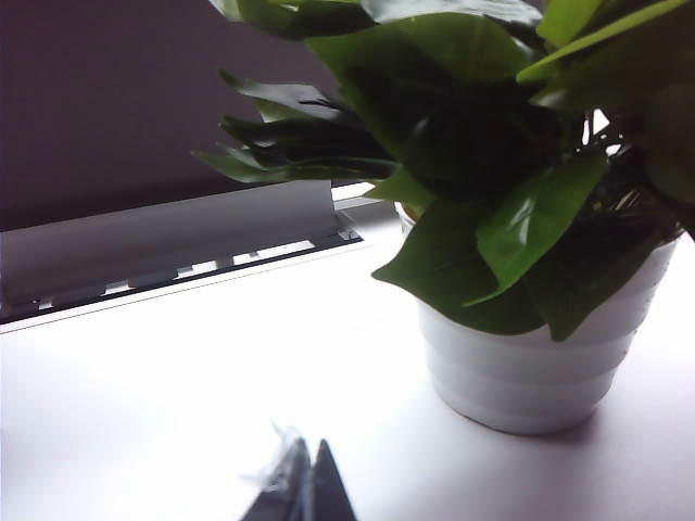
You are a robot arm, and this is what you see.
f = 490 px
Question: By how much should the gripper move forward to bring its tips level with the pot at (532, 369)?
Answer: 15 cm

Question: The pot at (532, 369) sideways from the fingers: how far?
Answer: right 11 cm

